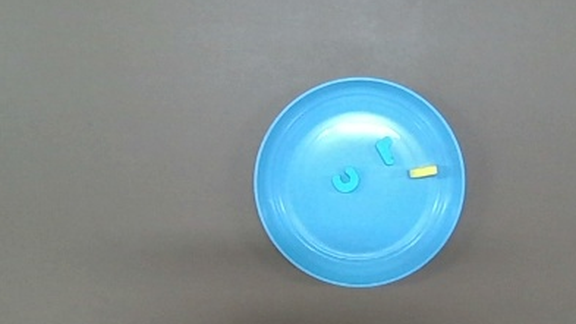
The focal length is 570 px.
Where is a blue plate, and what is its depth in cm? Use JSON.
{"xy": [352, 208], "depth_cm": 55.8}
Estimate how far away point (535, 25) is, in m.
0.53
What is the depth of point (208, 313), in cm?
58.1
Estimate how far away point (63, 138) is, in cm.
55.3
